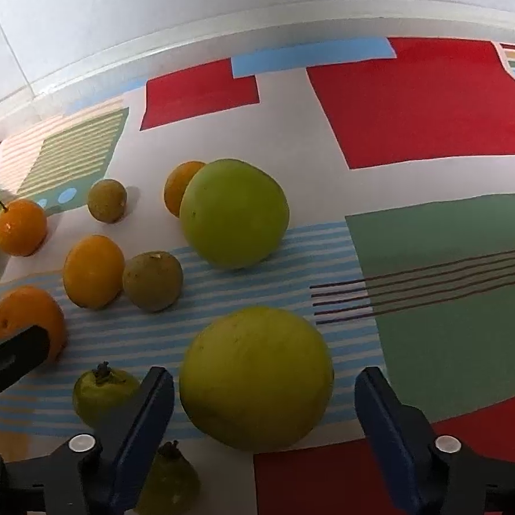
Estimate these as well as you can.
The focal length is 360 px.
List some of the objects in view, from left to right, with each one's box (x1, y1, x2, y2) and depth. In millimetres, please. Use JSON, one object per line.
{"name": "orange fruit", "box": [63, 235, 125, 309], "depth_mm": 158}
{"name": "brown kiwi", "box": [87, 179, 127, 224], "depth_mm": 198}
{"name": "brown kiwi", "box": [122, 251, 184, 312], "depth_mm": 153}
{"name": "orange fruit", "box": [164, 160, 206, 217], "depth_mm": 184}
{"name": "yellow-green pomelo", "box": [179, 306, 334, 452], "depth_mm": 96}
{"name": "yellow-green pomelo", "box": [180, 159, 290, 269], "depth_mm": 143}

